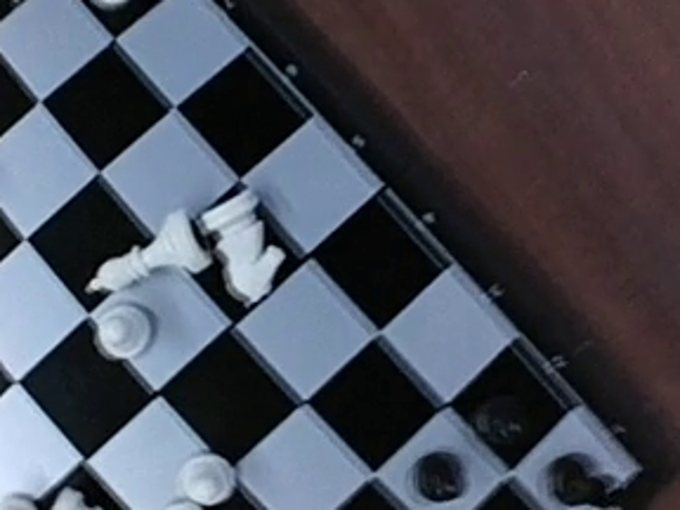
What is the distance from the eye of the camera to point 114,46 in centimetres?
24.9

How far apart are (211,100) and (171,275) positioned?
0.186ft

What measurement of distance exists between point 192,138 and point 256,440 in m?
0.096

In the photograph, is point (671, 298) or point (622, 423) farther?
point (671, 298)

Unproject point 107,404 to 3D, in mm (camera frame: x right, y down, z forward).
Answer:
(-71, 46, 237)

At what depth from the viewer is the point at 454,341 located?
0.823 feet

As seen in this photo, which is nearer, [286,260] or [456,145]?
[286,260]

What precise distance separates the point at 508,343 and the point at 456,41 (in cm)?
10.9

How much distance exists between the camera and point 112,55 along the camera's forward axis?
9.77 inches

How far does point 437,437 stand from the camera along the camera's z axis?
9.71 inches

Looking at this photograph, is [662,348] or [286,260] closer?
[286,260]

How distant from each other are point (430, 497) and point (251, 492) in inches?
2.20

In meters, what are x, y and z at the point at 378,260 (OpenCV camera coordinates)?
(0.012, 0.002, 0.251)

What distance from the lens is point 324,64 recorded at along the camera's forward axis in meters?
0.270

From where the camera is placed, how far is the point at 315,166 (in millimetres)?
252

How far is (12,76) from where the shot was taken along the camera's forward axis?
244 millimetres

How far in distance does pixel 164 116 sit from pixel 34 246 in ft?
0.190

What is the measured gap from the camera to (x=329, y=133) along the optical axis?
0.254 m

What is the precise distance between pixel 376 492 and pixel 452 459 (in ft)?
0.085

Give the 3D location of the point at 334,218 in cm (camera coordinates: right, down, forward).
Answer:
(-0.2, -1.1, 25.1)

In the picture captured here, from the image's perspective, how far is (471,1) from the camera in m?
0.281
